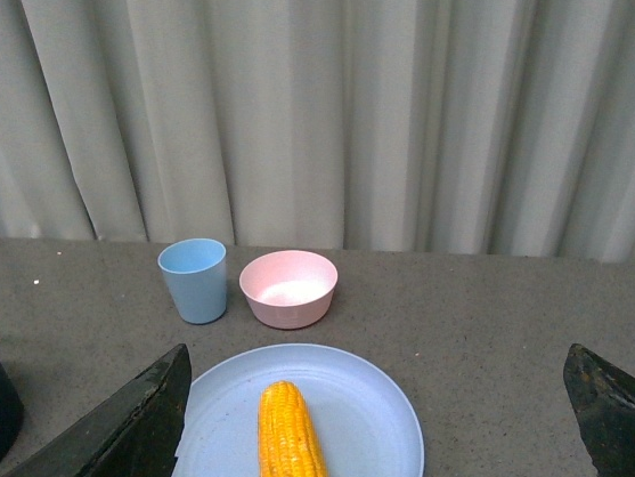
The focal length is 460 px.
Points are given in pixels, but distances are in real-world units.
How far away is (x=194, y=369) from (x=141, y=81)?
362mm

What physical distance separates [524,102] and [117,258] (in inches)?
24.80

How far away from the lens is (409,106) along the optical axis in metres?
0.596

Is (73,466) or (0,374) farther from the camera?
(0,374)

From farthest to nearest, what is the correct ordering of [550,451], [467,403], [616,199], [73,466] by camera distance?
[616,199] > [467,403] > [550,451] > [73,466]

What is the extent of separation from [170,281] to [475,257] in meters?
0.438

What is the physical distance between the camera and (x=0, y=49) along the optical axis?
59.1cm

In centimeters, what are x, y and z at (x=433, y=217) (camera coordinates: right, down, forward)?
(18.3, -3.3, 70.9)

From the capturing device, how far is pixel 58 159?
0.676 m

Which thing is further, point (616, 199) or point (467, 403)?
point (616, 199)

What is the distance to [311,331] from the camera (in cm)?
53.8

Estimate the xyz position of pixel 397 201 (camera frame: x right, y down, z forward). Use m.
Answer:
(0.117, -0.054, 0.666)

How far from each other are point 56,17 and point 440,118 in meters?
0.500

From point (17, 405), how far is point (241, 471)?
23.2 centimetres

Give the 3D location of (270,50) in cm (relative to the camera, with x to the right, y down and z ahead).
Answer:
(-5.7, -23.0, 56.6)

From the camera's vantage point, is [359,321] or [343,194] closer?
[359,321]

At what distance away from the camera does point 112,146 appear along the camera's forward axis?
0.651m

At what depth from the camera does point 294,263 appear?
0.618 meters

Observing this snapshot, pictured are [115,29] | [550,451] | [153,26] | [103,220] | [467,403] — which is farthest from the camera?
[103,220]

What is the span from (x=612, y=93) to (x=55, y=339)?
0.767 metres

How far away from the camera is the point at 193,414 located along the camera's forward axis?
16.30 inches

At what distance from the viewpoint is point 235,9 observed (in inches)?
22.00

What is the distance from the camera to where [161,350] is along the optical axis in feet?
1.693
